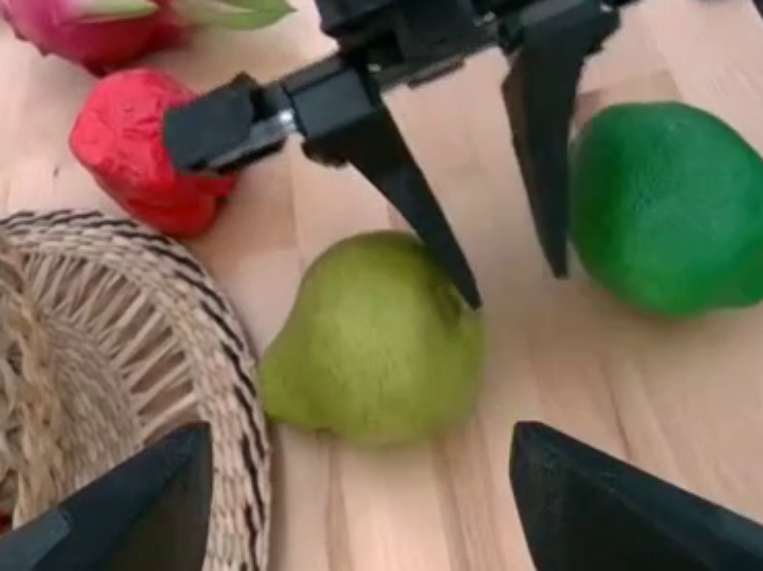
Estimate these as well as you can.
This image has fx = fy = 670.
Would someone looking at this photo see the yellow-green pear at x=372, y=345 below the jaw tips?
no
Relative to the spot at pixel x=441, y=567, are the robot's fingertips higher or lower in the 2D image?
higher
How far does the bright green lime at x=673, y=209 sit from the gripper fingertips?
17.2 centimetres
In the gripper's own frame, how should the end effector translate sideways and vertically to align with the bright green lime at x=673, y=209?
right: 11.4 centimetres; up: 2.2 centimetres
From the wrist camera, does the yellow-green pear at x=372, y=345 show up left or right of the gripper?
right
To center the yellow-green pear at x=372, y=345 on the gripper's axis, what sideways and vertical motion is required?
right: 1.4 centimetres; down: 2.3 centimetres
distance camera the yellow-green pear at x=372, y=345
22.6 centimetres
